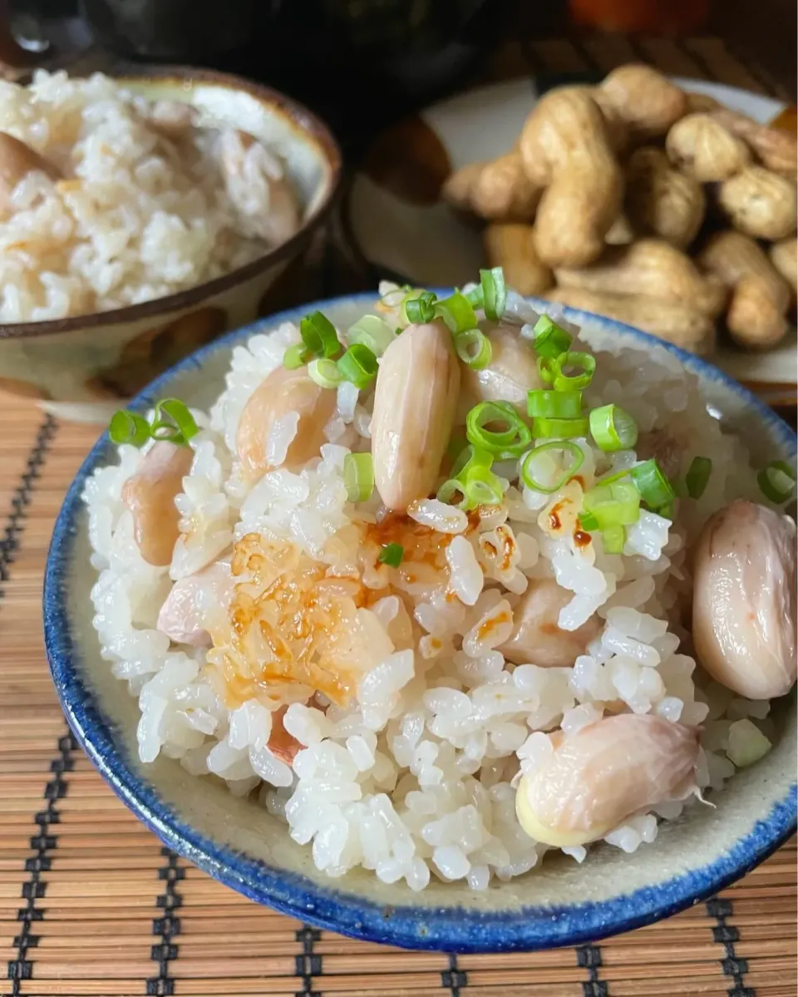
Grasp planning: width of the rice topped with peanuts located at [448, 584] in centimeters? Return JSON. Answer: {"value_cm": 9.3}
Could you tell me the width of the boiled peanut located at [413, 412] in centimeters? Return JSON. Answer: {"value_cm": 1.1}
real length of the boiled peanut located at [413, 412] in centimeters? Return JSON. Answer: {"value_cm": 2.5}
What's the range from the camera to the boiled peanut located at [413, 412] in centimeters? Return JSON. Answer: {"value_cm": 17.5}
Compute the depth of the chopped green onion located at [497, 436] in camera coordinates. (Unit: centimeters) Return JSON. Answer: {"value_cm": 17.8}
